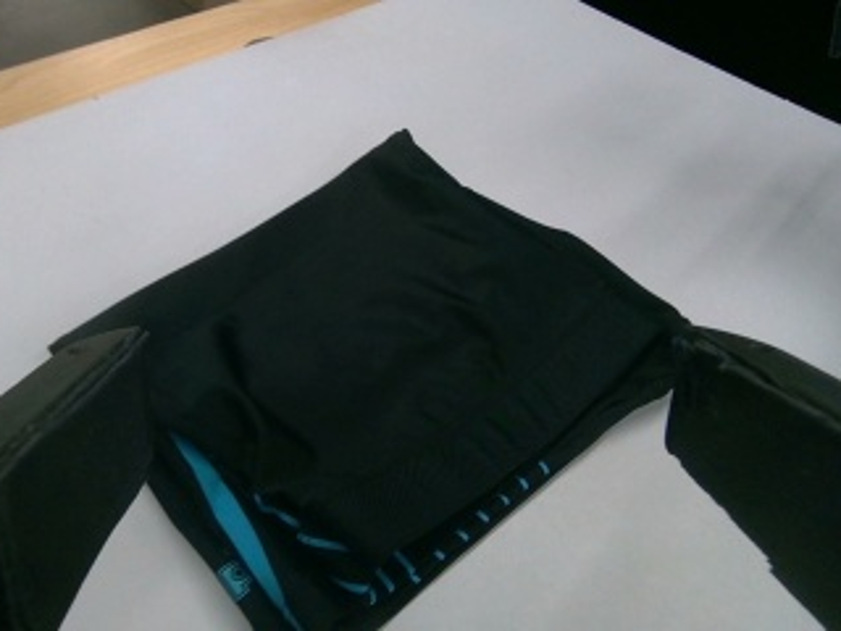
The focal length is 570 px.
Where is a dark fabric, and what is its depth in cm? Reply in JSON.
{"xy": [406, 348], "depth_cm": 22.4}
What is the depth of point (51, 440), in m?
0.065
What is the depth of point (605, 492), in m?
0.217
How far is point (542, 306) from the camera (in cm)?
23.4
